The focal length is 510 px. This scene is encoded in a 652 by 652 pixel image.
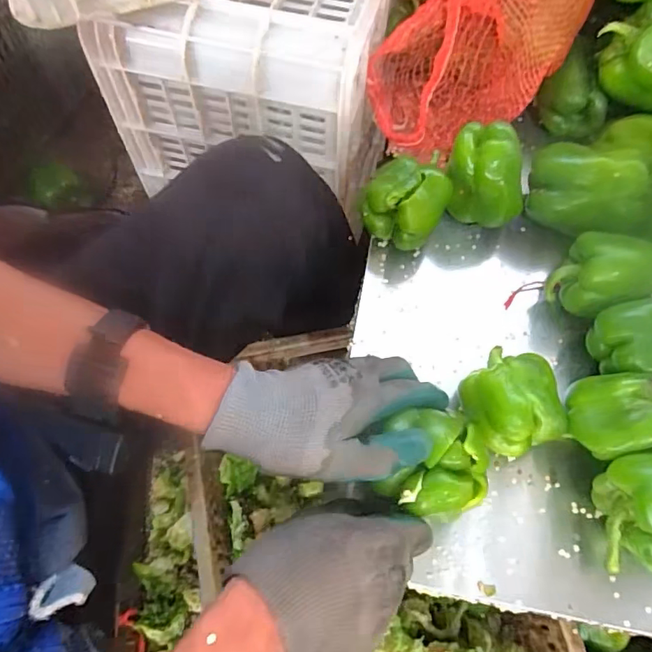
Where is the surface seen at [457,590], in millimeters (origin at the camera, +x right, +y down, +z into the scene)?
(103, 208, 399)

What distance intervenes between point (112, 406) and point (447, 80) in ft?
1.562

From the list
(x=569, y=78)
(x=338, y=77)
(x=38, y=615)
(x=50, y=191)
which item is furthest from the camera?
(x=50, y=191)

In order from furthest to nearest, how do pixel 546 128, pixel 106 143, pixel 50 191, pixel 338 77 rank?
1. pixel 106 143
2. pixel 50 191
3. pixel 546 128
4. pixel 338 77

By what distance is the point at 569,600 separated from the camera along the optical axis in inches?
15.72

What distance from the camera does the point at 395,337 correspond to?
49.5 centimetres

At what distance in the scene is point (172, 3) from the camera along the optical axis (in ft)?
1.607

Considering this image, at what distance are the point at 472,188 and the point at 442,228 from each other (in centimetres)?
5.8

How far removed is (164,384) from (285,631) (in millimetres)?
172

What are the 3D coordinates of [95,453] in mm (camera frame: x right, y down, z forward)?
(-159, 88, 352)

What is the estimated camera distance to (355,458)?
34.6 centimetres

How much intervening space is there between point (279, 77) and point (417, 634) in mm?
580

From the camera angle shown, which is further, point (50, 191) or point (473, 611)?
point (50, 191)

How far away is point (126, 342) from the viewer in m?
0.345

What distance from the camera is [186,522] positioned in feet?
2.284

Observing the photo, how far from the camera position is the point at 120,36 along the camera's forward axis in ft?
1.669

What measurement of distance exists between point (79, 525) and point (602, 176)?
0.549 m

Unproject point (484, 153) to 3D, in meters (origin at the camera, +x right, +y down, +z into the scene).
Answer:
(0.150, -0.163, 0.481)

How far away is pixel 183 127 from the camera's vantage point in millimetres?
598

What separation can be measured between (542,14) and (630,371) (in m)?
0.348

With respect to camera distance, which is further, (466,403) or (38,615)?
(466,403)

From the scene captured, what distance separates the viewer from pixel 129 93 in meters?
0.567

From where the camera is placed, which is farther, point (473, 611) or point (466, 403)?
point (473, 611)
